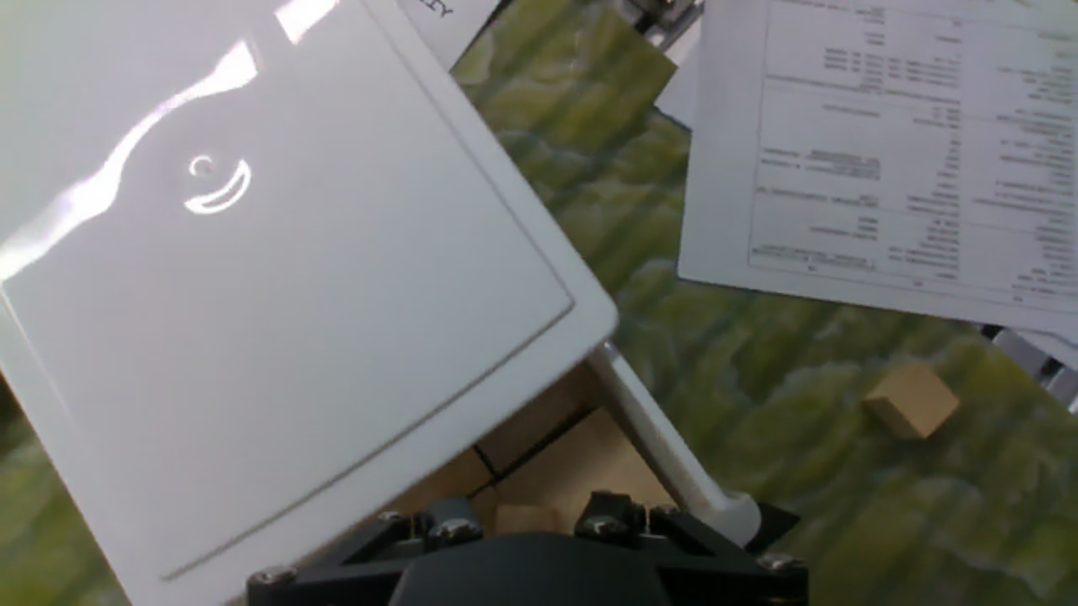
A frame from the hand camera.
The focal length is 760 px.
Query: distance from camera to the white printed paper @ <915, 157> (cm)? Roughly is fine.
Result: 47
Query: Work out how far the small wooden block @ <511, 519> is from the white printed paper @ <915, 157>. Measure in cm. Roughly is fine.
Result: 36
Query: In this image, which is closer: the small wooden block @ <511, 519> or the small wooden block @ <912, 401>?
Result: small wooden block @ <511, 519>
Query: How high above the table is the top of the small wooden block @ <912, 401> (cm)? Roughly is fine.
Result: 3
